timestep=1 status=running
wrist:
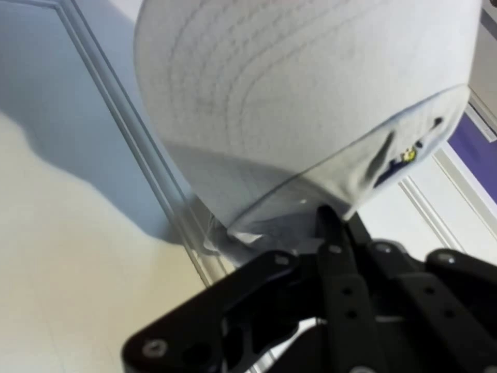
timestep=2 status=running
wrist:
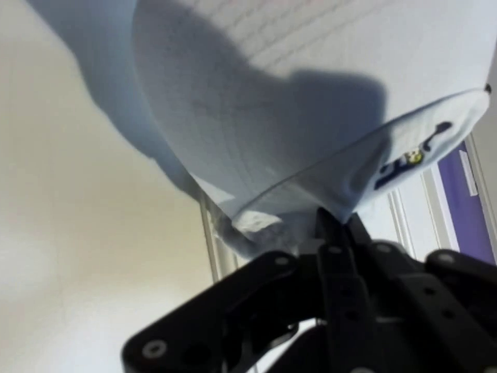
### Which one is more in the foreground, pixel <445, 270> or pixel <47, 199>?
pixel <445, 270>

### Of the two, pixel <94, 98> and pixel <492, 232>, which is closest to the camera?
pixel <94, 98>

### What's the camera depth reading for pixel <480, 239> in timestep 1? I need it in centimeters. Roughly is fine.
55 cm

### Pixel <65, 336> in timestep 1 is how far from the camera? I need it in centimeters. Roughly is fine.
22 cm

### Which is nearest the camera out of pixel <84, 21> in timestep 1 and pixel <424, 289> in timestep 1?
pixel <424, 289> in timestep 1

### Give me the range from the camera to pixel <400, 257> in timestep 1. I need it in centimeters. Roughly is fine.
12 cm

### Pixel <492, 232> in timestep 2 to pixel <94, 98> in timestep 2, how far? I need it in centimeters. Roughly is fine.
107 cm

